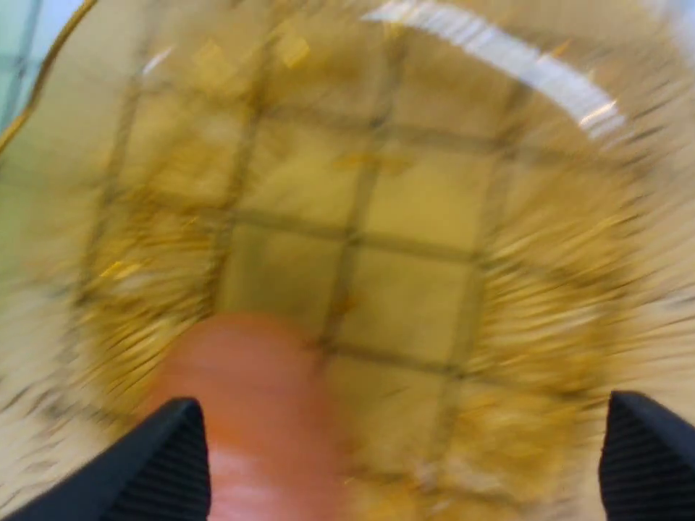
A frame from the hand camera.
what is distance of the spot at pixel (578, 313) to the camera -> 23.3 cm
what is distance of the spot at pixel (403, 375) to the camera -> 23.9 cm
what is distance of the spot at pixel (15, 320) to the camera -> 25.6 cm
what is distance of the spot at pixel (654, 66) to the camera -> 23.6 cm
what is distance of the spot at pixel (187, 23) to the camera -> 25.6 cm
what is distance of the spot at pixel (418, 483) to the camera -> 23.5 cm
